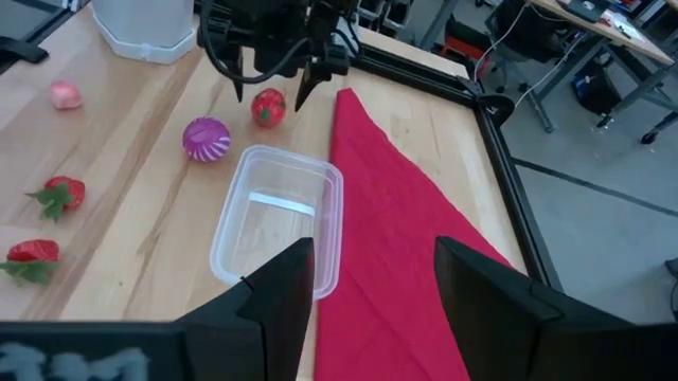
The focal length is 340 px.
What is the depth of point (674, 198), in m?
2.902
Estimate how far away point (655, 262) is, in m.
2.228
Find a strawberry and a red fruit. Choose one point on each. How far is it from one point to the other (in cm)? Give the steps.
Strawberry: pixel (59, 196), depth ≈ 31.2 cm
Red fruit: pixel (269, 106), depth ≈ 46.4 cm
Gap across the image ≈ 20.3 cm
Depth gap = 46.4 - 31.2 = 15.2 cm
Total distance = sqrt(gap across the image^2 + depth gap^2) = sqrt(20.3^2 + 15.2^2) = 25.4 cm
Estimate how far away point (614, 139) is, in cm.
326.2
